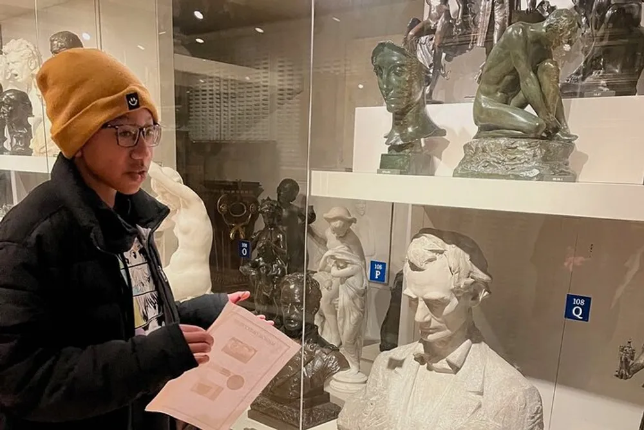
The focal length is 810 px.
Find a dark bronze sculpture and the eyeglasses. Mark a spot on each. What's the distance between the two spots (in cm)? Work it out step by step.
Dark bronze sculpture: pixel (509, 100), depth ≈ 211.6 cm
Eyeglasses: pixel (135, 134), depth ≈ 183.6 cm
Gap across the image ≈ 91.8 cm
Depth gap = 211.6 - 183.6 = 28.0 cm
Distance = sqrt(gap across the image^2 + depth gap^2) = sqrt(91.8^2 + 28.0^2) = 96.0 cm
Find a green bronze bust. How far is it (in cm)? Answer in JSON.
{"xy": [403, 95], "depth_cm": 231.7}
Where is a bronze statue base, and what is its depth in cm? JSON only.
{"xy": [516, 159], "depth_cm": 205.3}
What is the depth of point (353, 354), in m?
2.689
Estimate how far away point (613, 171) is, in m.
2.084
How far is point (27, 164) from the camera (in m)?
3.282
